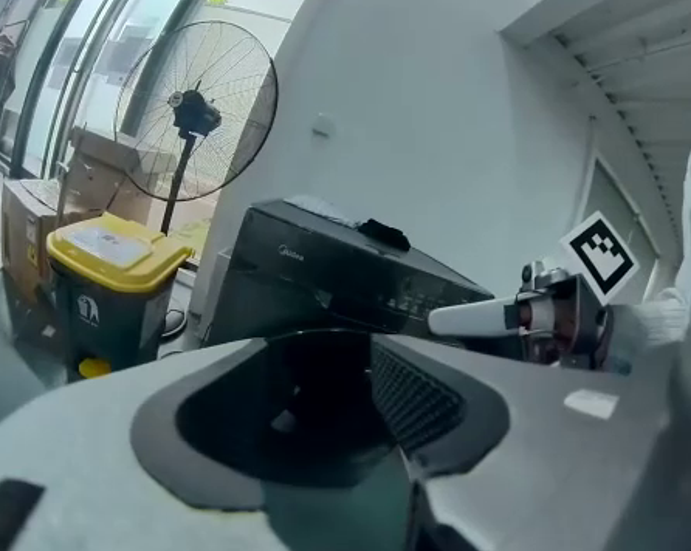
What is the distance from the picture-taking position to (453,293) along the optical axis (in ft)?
1.62

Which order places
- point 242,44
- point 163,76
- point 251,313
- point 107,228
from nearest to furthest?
point 251,313 → point 107,228 → point 242,44 → point 163,76

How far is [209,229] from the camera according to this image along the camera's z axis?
111.3 cm

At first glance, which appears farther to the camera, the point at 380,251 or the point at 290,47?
the point at 290,47

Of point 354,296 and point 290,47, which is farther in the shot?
point 290,47

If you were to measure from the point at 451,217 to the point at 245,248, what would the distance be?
1236 mm

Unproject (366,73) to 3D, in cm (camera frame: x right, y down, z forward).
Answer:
(14.3, -104.7, 94.8)

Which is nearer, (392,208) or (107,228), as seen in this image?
(107,228)

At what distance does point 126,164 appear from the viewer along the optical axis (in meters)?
0.74

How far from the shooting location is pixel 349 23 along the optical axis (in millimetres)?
826

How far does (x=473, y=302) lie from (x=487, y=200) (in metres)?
1.09

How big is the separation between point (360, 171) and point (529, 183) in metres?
1.18

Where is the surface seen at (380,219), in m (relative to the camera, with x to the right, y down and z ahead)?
(0.192, -0.300, 1.232)

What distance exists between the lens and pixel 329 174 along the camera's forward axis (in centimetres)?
111.2

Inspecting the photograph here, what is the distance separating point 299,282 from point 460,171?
123.8 cm

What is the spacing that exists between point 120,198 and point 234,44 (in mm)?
1031

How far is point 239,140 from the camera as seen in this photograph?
93.5cm

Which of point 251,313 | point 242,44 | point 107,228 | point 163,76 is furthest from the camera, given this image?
point 163,76

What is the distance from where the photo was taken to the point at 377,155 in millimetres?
1113

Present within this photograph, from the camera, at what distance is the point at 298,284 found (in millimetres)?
429

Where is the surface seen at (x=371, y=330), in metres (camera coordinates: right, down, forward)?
(0.052, 0.112, 0.485)

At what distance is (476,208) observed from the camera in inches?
51.05

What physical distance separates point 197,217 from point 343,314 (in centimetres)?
132.6
